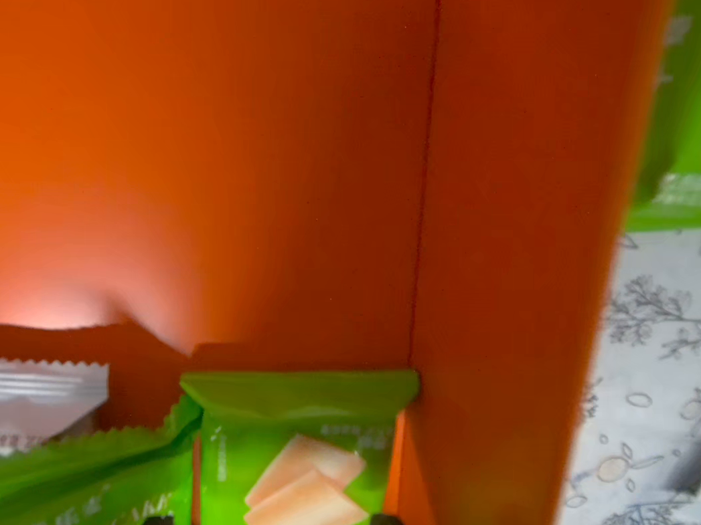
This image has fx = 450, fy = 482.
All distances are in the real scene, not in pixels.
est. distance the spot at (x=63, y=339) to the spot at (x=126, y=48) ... 6 centimetres.
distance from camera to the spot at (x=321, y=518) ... 11 centimetres.
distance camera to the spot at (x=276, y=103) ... 9 centimetres.
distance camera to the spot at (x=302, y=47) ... 9 centimetres.
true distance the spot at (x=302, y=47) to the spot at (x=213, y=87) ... 2 centimetres.
